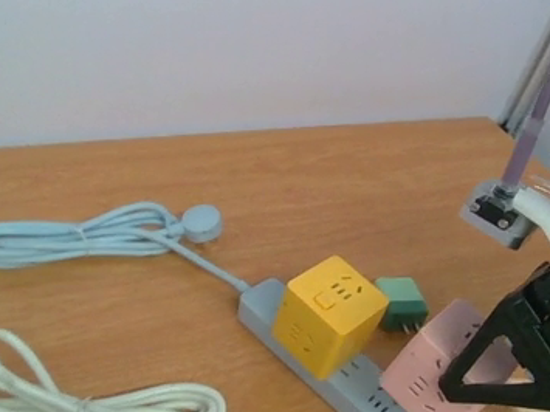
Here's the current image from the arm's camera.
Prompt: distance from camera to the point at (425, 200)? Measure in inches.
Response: 28.5 inches

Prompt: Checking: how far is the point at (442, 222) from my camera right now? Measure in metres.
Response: 0.696 metres

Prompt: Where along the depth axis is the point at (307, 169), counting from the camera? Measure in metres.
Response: 0.722 metres

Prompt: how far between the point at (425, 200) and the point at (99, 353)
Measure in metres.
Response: 0.426 metres

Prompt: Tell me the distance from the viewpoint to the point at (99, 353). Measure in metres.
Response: 0.464 metres

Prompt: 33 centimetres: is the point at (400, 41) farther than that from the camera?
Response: yes

